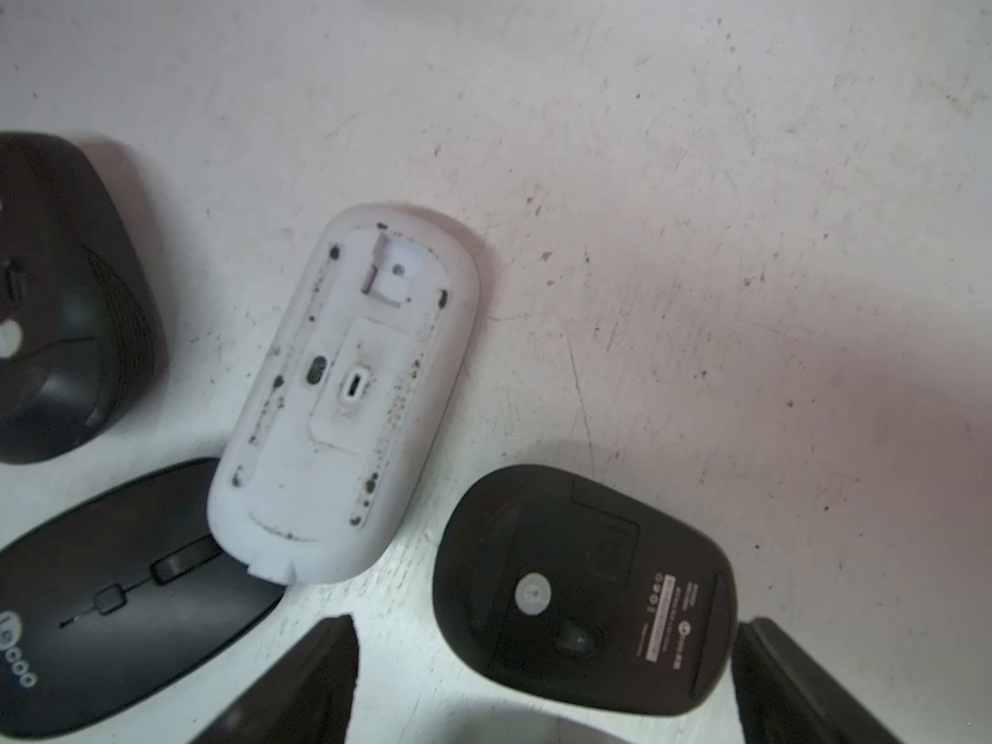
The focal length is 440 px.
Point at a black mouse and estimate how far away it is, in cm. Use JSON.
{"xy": [113, 598], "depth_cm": 13.5}
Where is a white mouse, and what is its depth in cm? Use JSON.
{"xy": [328, 447], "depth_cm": 13.3}
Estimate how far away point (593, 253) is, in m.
0.169
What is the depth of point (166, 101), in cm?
16.2
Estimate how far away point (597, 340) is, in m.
0.167
